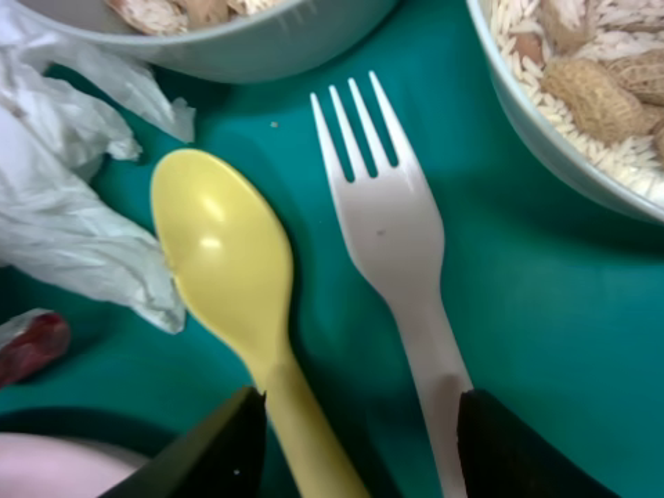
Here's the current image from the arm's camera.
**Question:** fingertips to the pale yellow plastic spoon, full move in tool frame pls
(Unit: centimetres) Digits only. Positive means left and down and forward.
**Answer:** (3.8, -2.5, 4.0)

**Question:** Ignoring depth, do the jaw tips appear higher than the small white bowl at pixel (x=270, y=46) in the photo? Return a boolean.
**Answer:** False

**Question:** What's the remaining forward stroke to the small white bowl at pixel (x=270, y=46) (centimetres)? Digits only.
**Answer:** 3.3

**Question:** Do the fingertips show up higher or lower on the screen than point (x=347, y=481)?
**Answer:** Higher

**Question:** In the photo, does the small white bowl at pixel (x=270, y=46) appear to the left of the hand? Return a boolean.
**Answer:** True

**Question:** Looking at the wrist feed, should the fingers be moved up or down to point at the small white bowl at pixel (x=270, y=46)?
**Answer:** up

